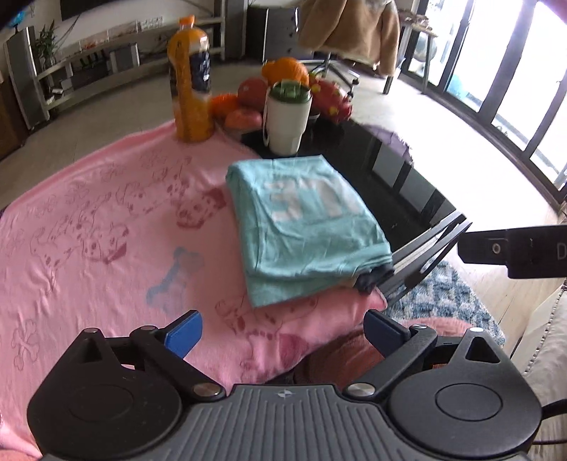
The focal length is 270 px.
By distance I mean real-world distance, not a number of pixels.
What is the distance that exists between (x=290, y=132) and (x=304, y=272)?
0.307 meters

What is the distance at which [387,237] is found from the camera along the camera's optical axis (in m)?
0.449

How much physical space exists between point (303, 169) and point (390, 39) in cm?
157.2

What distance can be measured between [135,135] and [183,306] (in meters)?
0.470

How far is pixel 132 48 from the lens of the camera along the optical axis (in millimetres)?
1342

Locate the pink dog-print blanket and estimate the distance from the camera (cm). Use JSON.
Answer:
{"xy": [92, 227], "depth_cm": 39.4}

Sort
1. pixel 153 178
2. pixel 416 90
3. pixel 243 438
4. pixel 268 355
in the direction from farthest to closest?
1. pixel 416 90
2. pixel 153 178
3. pixel 268 355
4. pixel 243 438

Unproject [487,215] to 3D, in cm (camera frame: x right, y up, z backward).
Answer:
(108.6, 19.0, -111.1)

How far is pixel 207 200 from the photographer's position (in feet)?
1.468

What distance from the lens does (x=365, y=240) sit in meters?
0.388

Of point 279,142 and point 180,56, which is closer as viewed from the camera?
point 180,56

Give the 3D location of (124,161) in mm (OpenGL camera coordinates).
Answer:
(-370, 204, -499)

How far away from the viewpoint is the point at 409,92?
78.74 inches

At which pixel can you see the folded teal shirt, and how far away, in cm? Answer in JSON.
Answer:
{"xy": [305, 227], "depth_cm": 38.8}

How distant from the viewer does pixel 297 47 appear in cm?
189.9

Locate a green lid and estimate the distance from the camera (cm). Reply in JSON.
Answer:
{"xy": [290, 91], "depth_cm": 44.2}

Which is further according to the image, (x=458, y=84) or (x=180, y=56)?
(x=458, y=84)

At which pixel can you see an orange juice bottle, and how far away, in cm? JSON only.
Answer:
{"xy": [191, 85], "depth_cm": 43.0}

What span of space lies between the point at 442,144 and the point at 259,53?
170.3 centimetres

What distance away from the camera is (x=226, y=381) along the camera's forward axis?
28.9cm

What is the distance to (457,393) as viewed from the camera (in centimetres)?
5.1
